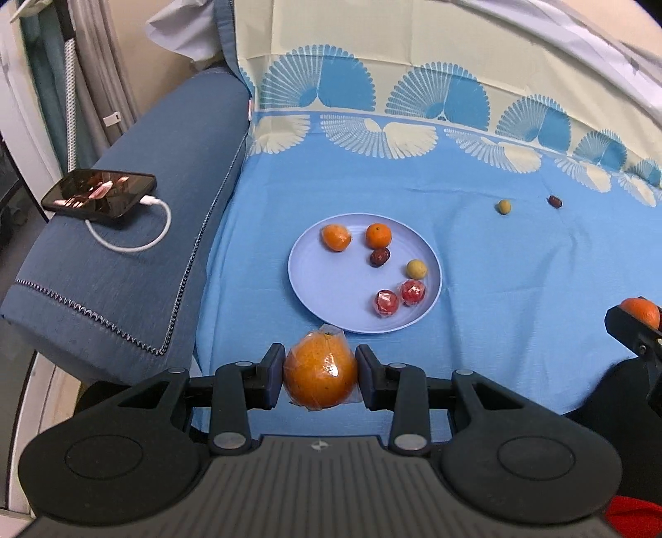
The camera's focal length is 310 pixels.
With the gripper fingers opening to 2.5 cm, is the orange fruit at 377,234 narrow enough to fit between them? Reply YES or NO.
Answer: NO
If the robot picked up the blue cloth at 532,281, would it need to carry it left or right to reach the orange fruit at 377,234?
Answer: left
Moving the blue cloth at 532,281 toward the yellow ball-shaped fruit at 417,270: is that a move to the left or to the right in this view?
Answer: left
